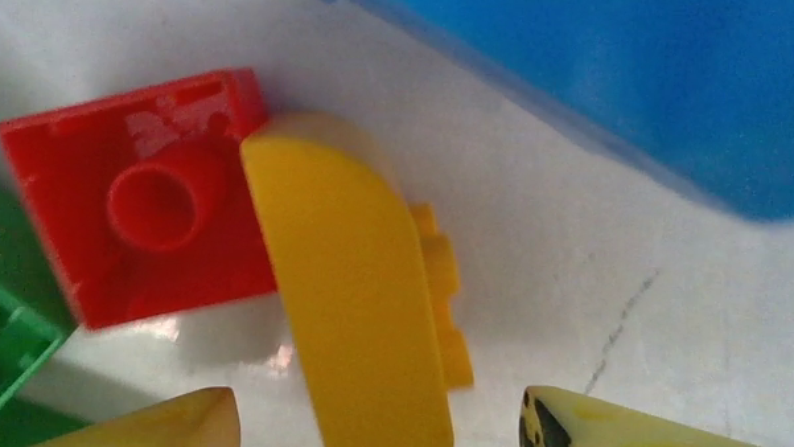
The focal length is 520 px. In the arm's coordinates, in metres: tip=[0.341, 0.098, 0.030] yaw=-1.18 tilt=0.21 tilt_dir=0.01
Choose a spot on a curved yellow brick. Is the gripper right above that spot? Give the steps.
Curved yellow brick: at (352, 323)
Where the gripper would land: (378, 414)
Error right in the image ≈ -0.004 m
Error up in the image ≈ 0.027 m
Image right, in the arm's axes = (cos(yaw), sin(yaw)) = (cos(-1.18), sin(-1.18)) = (0.381, -0.925)
Image up, in the arm's axes = (-sin(yaw), cos(yaw)) = (0.925, 0.381)
Move = error right × image right + error up × image up = -0.004 × (0.381, -0.925) + 0.027 × (0.925, 0.381) = (0.023, 0.014) m
Goal = tip + move = (0.341, 0.098) + (0.023, 0.014) = (0.364, 0.112) m
Length of the move = √(0.023² + 0.014²) = 0.027 m
Lined up (within 0.02 m)? 0.027 ≥ 0.02, so no
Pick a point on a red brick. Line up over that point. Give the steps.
Red brick: at (153, 210)
Where the gripper would land: (378, 414)
Error right in the image ≈ -0.034 m
Error up in the image ≈ 0.039 m
Image right, in the arm's axes = (cos(yaw), sin(yaw)) = (cos(-1.18), sin(-1.18)) = (0.381, -0.925)
Image up, in the arm's axes = (-sin(yaw), cos(yaw)) = (0.925, 0.381)
Move = error right × image right + error up × image up = -0.034 × (0.381, -0.925) + 0.039 × (0.925, 0.381) = (0.023, 0.046) m
Goal = tip + move = (0.341, 0.098) + (0.023, 0.046) = (0.364, 0.144) m
Length of the move = √(0.023² + 0.046²) = 0.051 m
Lined up before the move (within 0.02 m)? 0.051 ≥ 0.02, so no
